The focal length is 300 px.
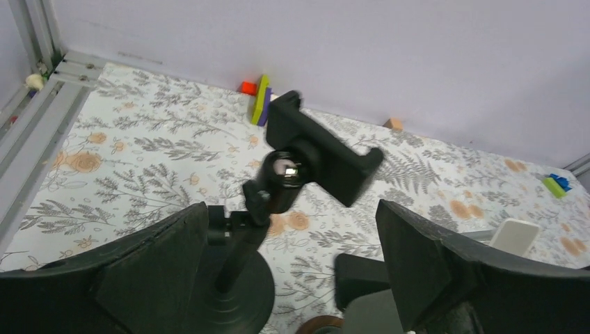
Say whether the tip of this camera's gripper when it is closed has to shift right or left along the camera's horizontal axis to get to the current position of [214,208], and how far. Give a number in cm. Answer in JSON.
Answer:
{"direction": "left", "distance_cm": 5.2}

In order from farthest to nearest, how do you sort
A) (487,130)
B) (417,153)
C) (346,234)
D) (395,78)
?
(487,130) → (417,153) → (395,78) → (346,234)

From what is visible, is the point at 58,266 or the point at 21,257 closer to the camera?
the point at 58,266

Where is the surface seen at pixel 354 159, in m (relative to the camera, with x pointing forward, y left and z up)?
(0.155, -0.030, 0.005)

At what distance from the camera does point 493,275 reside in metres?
0.06

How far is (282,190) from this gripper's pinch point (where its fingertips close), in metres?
0.01

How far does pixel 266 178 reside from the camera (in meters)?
0.16

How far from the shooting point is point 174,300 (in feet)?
0.36

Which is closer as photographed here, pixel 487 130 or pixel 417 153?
pixel 417 153

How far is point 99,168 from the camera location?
339mm

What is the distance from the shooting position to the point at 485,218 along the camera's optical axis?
1.768 ft

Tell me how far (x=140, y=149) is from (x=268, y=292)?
23.5 centimetres

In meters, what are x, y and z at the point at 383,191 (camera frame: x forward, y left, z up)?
(0.484, -0.140, -0.035)

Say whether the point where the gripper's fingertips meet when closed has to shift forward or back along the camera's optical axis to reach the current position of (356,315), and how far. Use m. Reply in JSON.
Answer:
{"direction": "forward", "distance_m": 0.072}

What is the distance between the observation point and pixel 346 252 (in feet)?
1.27

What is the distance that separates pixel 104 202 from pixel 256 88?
0.30 m

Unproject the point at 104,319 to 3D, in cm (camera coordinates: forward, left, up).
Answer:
(6.9, 4.5, -3.5)

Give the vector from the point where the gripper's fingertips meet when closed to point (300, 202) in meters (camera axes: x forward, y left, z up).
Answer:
(0.263, -0.008, -0.025)

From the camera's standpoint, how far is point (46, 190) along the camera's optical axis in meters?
0.30

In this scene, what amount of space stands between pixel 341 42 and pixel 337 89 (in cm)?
9.1

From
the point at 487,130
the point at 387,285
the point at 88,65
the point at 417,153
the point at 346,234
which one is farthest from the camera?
the point at 487,130

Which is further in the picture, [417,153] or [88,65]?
[417,153]

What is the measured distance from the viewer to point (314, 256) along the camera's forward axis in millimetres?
368

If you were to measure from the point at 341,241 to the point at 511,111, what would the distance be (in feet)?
1.65

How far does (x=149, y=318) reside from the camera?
0.09 m

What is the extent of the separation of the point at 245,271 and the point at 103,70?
0.36 metres

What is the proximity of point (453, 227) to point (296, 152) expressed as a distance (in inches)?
17.04
